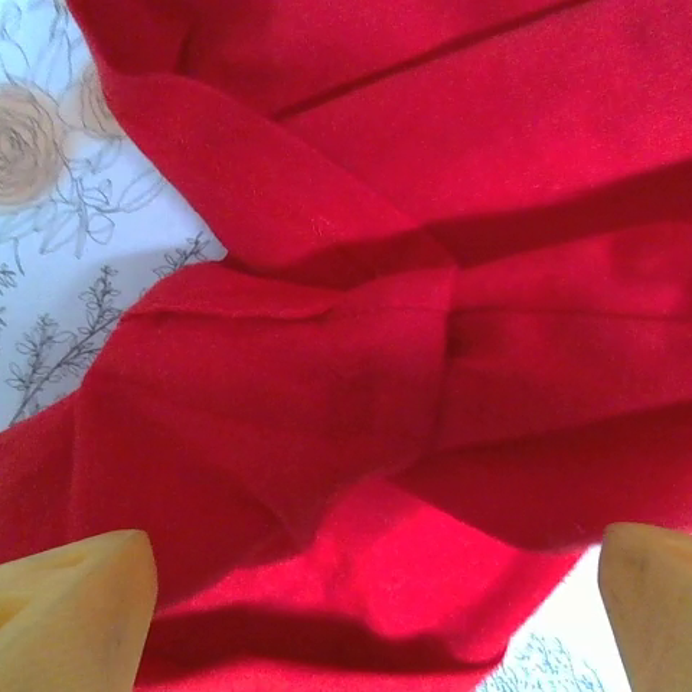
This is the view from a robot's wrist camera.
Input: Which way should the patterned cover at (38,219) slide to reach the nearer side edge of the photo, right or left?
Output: left
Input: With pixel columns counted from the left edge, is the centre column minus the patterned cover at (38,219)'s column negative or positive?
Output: positive
